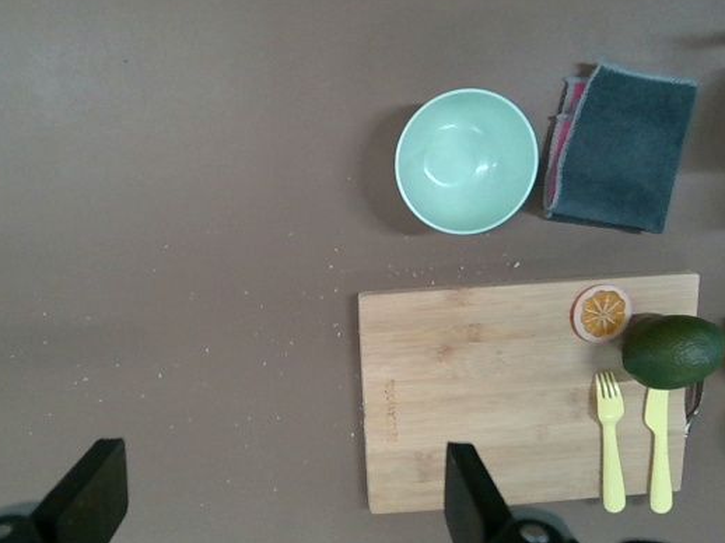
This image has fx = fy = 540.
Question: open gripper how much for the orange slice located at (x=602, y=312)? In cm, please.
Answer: 6.1 cm

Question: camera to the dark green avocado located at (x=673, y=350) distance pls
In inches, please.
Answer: 18.5 in

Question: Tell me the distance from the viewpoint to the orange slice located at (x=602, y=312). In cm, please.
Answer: 51.5 cm

